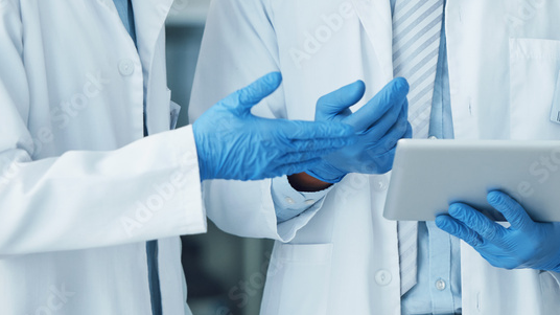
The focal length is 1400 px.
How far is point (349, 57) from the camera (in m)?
1.71
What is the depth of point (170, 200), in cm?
147.3
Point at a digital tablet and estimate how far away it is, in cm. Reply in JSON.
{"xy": [497, 169], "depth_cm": 149.7}
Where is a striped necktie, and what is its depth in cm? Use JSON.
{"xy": [420, 38], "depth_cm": 172.2}
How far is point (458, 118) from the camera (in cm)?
168.8
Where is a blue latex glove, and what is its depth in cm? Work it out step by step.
Pixel: (259, 138)
Opposite edges: (194, 136), (353, 136)
Apparent size = 353 - 194 = 159 px
True size ≈ 17.0 cm
Depth = focal length · true size / apparent size = 1400 · 17.0 / 159 = 149.7 cm
